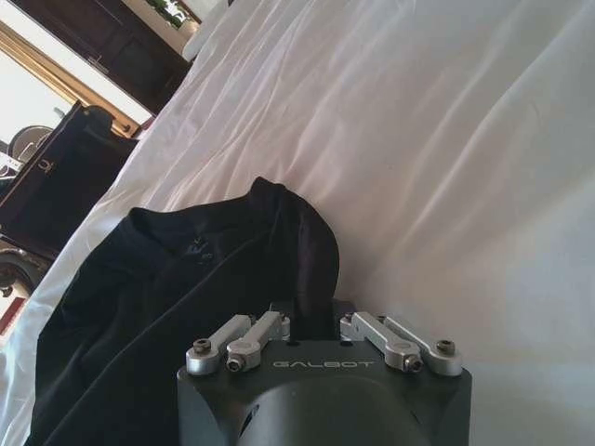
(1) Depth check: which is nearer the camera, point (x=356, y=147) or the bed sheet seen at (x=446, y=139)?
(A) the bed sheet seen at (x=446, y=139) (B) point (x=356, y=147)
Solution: A
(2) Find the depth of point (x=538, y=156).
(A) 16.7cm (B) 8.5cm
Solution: A
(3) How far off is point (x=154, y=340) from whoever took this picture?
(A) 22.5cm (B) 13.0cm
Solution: A
